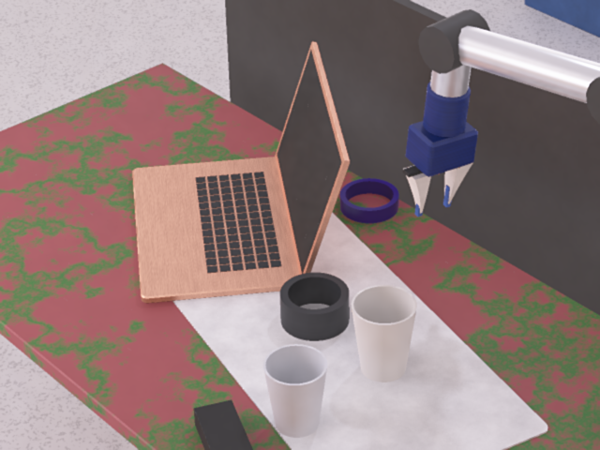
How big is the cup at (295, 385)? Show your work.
Actual span ~ 12.0 cm
Edge pixels: (295, 344), (295, 437)
Span in the image = 437 - 344 = 93 px
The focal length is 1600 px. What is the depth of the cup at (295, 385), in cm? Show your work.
Depth = focal length * actual span / span in the image = 1600 * 12.0 / 93 = 206.5 cm
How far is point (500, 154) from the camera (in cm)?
256.9
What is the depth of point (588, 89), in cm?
186.5
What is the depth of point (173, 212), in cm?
250.7
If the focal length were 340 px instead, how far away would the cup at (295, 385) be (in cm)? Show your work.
Depth = focal length * actual span / span in the image = 340 * 12.0 / 93 = 43.9 cm
